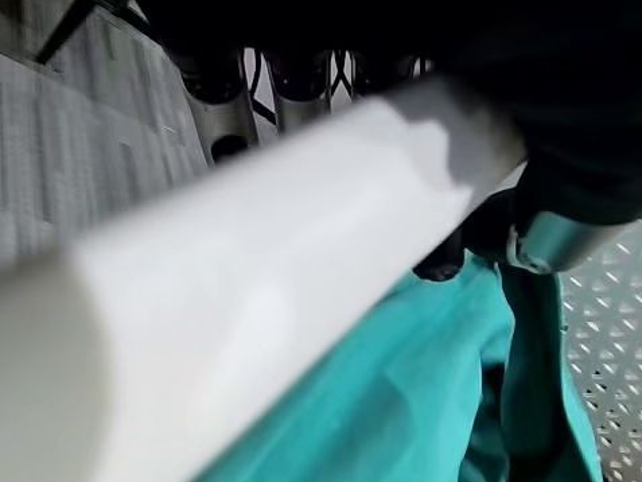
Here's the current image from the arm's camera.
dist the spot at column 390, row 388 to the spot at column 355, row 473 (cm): 2.7
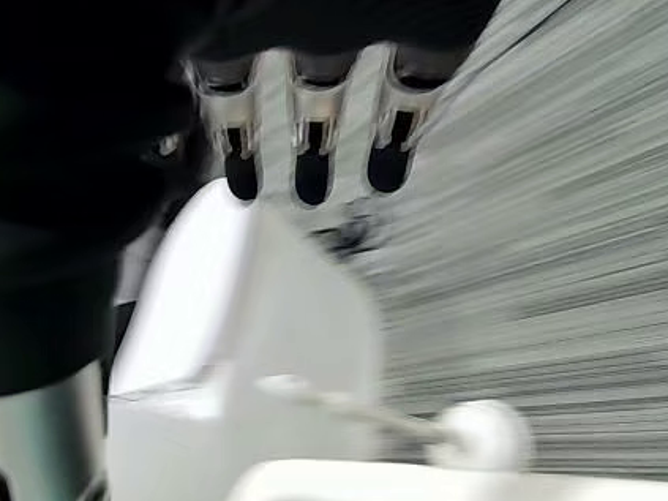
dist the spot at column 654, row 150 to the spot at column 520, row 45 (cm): 35.0
